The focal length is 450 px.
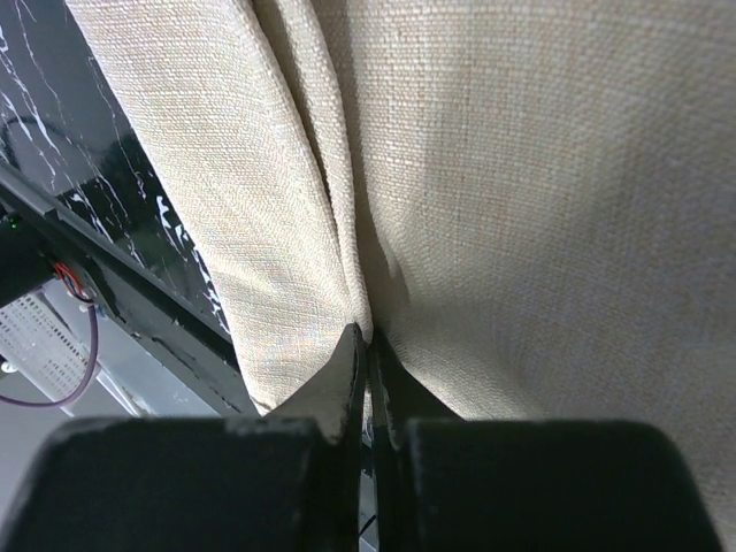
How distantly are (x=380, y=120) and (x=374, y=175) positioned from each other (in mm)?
13

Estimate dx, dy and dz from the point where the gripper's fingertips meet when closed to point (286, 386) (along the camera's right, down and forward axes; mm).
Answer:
(-33, 24, 34)

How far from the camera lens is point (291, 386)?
18.2 cm

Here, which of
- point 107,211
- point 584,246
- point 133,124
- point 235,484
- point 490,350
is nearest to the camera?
point 235,484

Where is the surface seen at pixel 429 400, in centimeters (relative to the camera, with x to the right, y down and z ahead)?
(1.1, 2.3, 8.8)

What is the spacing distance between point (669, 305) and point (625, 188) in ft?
0.079

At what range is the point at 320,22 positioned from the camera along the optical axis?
0.089 m

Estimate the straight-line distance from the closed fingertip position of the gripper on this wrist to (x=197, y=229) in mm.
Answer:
70

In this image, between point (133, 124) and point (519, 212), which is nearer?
point (519, 212)

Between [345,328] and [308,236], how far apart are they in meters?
0.032

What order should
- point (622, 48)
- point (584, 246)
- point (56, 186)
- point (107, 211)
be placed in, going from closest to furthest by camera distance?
point (622, 48)
point (584, 246)
point (107, 211)
point (56, 186)

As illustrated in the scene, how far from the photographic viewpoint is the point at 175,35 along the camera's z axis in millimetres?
110

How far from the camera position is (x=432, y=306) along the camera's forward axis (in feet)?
0.389

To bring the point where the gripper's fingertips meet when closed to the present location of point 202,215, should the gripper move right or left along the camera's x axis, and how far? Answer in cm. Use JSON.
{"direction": "left", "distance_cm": 5.4}

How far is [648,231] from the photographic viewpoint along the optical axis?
0.248 feet

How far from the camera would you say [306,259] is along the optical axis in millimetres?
138

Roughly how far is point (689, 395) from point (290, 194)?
10.3 centimetres

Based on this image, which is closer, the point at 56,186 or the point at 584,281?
the point at 584,281

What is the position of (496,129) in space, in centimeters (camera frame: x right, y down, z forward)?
(2.3, -2.8, 8.2)

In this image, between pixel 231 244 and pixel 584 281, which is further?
pixel 231 244

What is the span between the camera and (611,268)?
8.3 cm

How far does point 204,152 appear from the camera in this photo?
0.131 metres

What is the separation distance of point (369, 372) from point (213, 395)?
290 mm

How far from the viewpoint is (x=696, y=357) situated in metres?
0.083

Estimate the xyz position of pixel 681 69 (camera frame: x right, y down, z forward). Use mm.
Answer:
(42, -29, 61)

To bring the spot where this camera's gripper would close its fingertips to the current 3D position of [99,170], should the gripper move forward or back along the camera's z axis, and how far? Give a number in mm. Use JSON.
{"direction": "forward", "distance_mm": 81}

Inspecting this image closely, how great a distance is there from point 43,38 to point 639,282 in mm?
227
